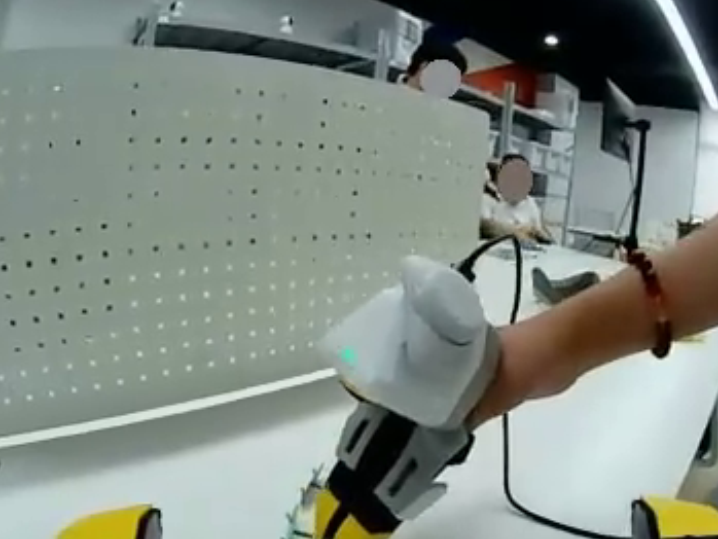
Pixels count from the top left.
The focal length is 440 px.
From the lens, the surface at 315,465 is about 14.3in away.
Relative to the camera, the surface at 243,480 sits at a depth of 13.1in.
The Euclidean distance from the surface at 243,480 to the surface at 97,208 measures 10.8in.
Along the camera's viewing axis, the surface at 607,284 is 8.8in out.
